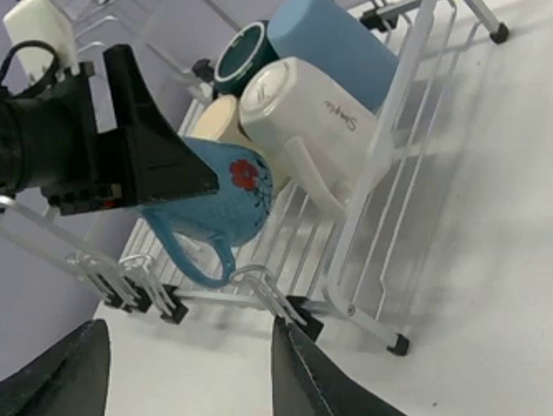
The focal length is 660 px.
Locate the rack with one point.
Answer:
[414,77]

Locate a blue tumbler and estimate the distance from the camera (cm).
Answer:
(331, 44), 55.6 cm

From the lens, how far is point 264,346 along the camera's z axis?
0.598 m

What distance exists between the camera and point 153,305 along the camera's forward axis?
0.657 meters

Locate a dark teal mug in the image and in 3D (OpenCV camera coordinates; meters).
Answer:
(244, 52), at (-0.031, -0.148, 0.637)

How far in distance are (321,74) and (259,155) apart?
81 mm

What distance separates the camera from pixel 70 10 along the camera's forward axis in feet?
1.339

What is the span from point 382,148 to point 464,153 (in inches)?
4.04

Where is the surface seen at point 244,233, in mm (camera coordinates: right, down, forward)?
(-25, 20, 511)

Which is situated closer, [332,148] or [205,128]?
[332,148]

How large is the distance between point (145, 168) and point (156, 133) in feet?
0.083

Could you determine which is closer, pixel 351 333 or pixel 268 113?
pixel 268 113

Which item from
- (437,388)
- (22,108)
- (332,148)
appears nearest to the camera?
(22,108)

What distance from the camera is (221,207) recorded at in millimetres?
492

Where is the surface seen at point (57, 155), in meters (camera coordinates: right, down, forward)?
(-0.136, -0.033, 0.398)

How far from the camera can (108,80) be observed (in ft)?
1.348

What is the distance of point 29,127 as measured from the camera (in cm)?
38.3

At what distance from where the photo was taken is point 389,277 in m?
0.541

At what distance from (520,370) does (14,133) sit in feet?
1.133

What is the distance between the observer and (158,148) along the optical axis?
42.4 centimetres
